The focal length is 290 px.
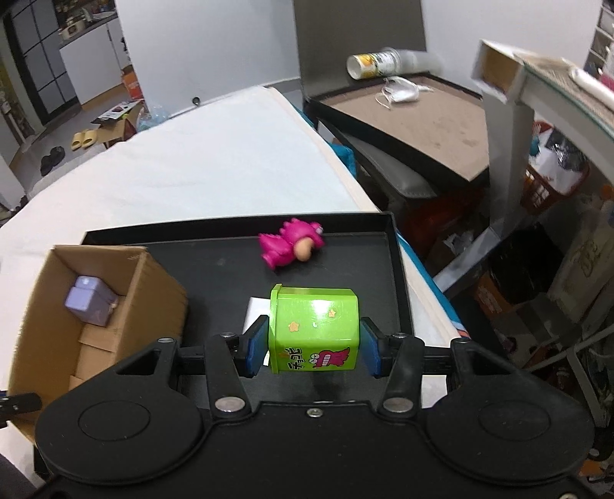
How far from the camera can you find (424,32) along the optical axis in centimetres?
60.7

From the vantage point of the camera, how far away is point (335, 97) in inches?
20.94

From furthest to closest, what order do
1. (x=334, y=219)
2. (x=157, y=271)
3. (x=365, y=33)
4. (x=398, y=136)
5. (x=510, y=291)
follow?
(x=365, y=33) → (x=510, y=291) → (x=398, y=136) → (x=334, y=219) → (x=157, y=271)

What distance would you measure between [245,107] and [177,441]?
1.897ft

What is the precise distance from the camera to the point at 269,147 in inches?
16.65

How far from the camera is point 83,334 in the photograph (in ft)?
0.816

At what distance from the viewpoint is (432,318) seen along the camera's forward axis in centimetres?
26.2

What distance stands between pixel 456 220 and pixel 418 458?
67.6 cm

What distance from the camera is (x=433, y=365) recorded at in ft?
0.284

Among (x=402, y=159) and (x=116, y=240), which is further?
(x=402, y=159)

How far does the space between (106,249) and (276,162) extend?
26.8 centimetres

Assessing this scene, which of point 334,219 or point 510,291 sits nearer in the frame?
point 334,219

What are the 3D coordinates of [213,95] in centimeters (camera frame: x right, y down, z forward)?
(-54.4, -85.7, 130.4)

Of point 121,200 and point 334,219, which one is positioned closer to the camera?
point 334,219

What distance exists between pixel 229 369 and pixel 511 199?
0.425m

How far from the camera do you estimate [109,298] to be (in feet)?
0.869

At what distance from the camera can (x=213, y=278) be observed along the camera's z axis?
0.299 metres

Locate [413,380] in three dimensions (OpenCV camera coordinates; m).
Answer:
(0.026, 0.033, 0.066)

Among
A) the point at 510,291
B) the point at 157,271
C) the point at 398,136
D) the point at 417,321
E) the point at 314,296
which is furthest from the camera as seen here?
the point at 510,291

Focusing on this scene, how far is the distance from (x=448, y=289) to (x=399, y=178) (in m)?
0.317

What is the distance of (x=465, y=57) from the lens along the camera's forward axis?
55.0 centimetres

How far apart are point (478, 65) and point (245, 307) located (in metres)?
0.308

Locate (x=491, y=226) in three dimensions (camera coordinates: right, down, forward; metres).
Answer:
(0.363, -0.057, 0.505)
